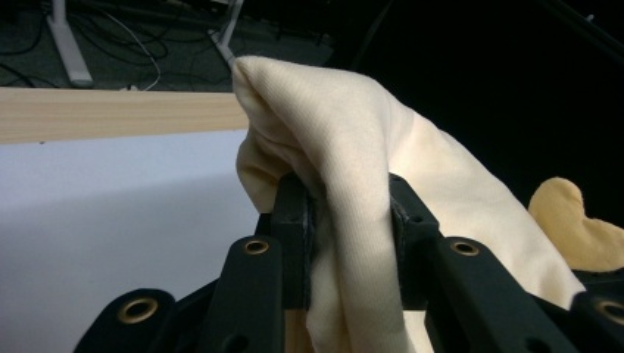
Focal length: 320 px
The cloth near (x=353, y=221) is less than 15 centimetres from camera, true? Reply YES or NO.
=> YES
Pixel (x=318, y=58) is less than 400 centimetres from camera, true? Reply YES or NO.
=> YES
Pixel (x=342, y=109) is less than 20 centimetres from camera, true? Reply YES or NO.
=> YES
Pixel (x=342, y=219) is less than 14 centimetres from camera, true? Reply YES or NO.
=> YES
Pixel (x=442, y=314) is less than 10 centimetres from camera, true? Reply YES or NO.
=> YES
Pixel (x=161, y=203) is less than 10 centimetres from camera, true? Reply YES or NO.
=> NO
